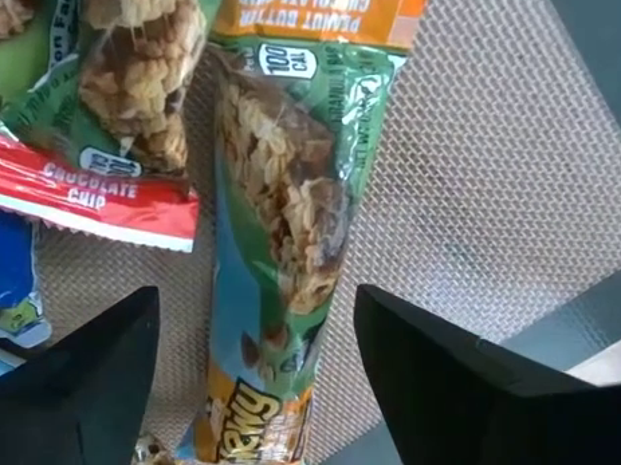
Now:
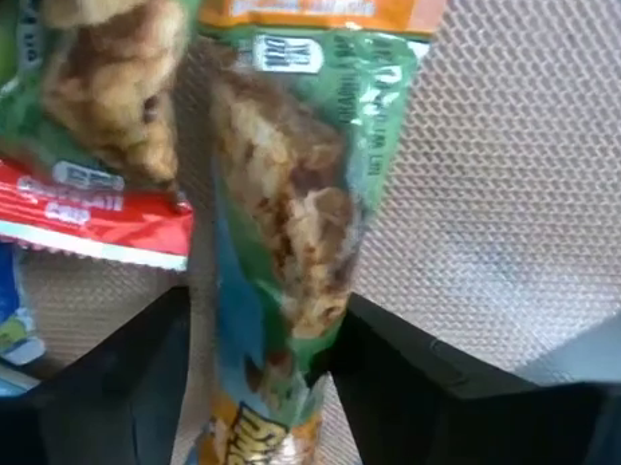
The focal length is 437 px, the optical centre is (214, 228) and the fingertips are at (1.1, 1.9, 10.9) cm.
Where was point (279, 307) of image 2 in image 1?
[275, 286]
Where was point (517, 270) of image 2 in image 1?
[480, 261]
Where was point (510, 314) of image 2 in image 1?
[475, 302]
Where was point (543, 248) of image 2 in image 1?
[503, 242]
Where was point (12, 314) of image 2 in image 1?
[26, 296]
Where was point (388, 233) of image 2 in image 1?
[369, 227]
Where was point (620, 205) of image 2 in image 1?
[565, 203]
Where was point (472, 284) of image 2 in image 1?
[443, 274]
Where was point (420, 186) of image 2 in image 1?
[398, 184]
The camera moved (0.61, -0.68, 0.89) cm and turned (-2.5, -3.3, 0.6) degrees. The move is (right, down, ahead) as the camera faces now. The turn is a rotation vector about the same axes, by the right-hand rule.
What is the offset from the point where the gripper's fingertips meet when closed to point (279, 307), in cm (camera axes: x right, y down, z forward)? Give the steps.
Match in image 1: (275, 286)
Lens distortion: small
Without the rotation = (275, 286) rotated by (2.5, 3.3, -0.6) degrees = (301, 266)
Shift in y = 266 - 307 = -41 px
Pixels from centre = 266 - 228 = 38 px
Depth = (focal length × move down - pixels from centre × move ahead) / shift = (437 × (-0.68) - 38 × 0.89) / (-41) = (-297.16 - 33.82) / (-41) = -330.98 / (-41) = 8.1 cm
Right of the camera = (x - centre x) × depth / focal length = (279 - 214) × 8.1 / 437 = 1.2 cm
Down from the camera = (y - centre y) × depth / focal length = (307 - 228) × 8.1 / 437 = 1.5 cm
From the fingertips = (right, down, depth) - fingertips = (1.2, 1.5, 8.1) - (1.1, 1.9, 10.9) = (0.1, -0.4, -2.8) cm
Is that point where the fingertips would close? maybe
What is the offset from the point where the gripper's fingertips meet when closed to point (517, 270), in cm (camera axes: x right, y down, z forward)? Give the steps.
Match in image 1: (480, 261)
Lens distortion: small
Without the rotation = (480, 261) rotated by (2.5, 3.3, -0.6) degrees = (515, 240)
Shift in y = 240 - 270 = -30 px
Pixels from centre = 240 - 228 = 12 px
Depth = (focal length × move down - pixels from centre × move ahead) / shift = (437 × (-0.68) - 12 × 0.89) / (-30) = (-297.16 - 10.68) / (-30) = -307.84 / (-30) = 10.3 cm
Right of the camera = (x - centre x) × depth / focal length = (517 - 214) × 10.3 / 437 = 7.1 cm
Down from the camera = (y - centre y) × depth / focal length = (270 - 228) × 10.3 / 437 = 1.0 cm
From the fingertips = (right, down, depth) - fingertips = (7.1, 1.0, 10.3) - (1.1, 1.9, 10.9) = (6.0, -0.9, -0.6) cm
Is that point where the fingertips would close? no
